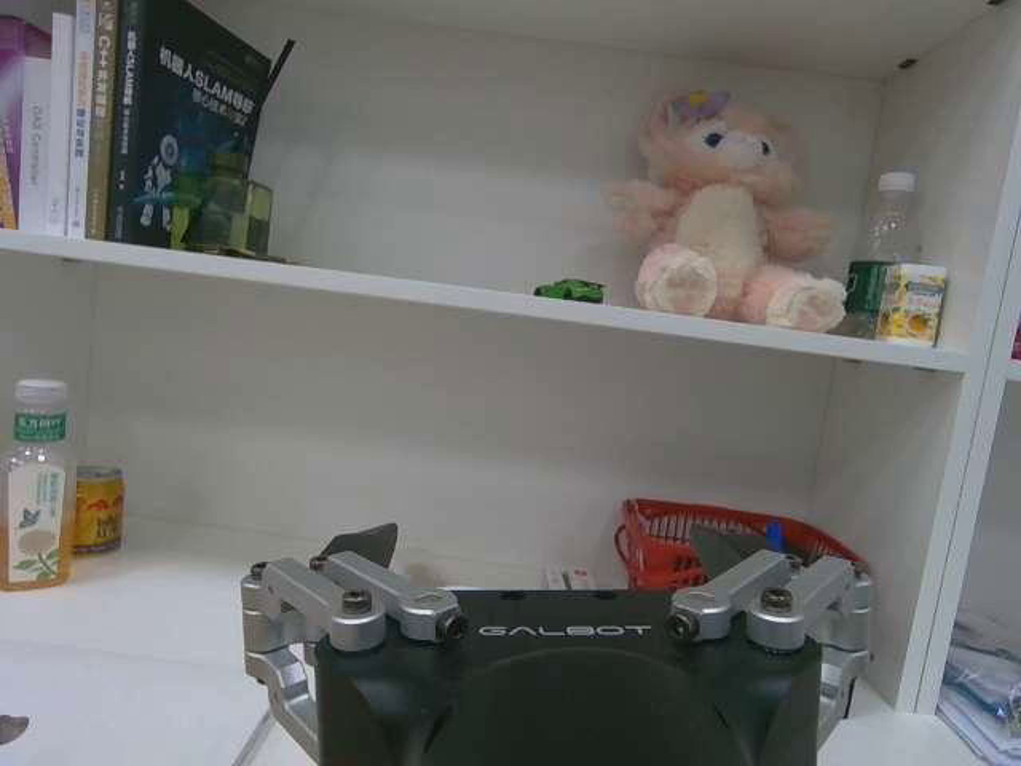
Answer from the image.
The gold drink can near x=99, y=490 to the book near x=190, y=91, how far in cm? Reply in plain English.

A string stretched from the gold drink can near x=99, y=490 to the book near x=190, y=91 would measure 45.1 cm.

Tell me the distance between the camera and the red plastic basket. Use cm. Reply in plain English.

From where the picture was taken, the red plastic basket is about 65.8 cm away.

